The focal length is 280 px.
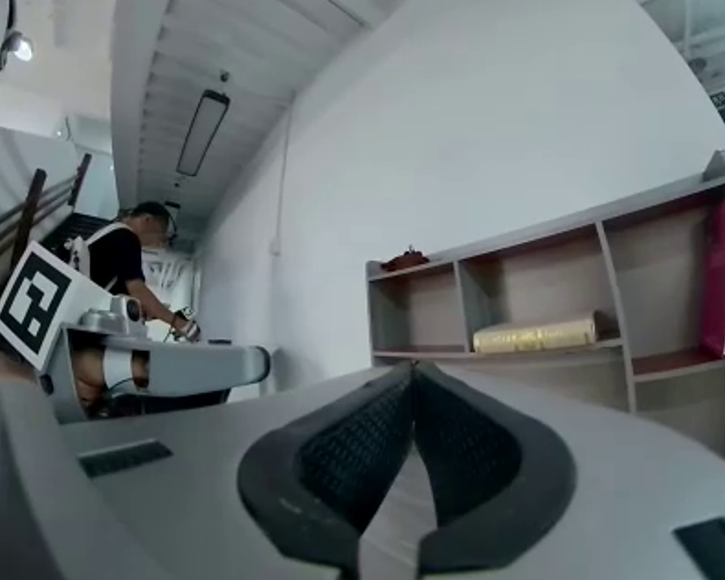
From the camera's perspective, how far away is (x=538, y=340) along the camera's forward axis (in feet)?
1.401

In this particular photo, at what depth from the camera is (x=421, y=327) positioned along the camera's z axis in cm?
83.5

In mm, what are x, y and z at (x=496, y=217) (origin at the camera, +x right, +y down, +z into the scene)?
(348, -182, 648)

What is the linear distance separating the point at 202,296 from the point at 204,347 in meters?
4.150

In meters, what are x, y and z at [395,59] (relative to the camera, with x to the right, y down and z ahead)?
(0.114, -1.038, 0.983)

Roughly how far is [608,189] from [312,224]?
4.137ft

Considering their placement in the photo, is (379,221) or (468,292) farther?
(379,221)

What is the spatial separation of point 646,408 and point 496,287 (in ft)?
1.437

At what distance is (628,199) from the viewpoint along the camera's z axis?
39.4 cm

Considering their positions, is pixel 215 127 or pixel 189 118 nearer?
pixel 215 127

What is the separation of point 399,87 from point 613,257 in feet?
3.382

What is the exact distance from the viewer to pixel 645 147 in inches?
13.73

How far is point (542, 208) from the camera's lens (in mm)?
551

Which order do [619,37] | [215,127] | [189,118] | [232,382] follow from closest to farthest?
[232,382], [619,37], [215,127], [189,118]

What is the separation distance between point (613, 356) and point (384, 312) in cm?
60.5

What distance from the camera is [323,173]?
1366mm

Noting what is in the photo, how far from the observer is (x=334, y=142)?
1.312 metres

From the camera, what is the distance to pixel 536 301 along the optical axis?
567 millimetres

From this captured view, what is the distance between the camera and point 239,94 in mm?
1889

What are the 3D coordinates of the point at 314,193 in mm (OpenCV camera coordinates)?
(-265, -501, 1421)

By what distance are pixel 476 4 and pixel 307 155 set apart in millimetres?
1205

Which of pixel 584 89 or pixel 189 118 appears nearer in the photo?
pixel 584 89

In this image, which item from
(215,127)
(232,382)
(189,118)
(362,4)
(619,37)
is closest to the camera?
(232,382)
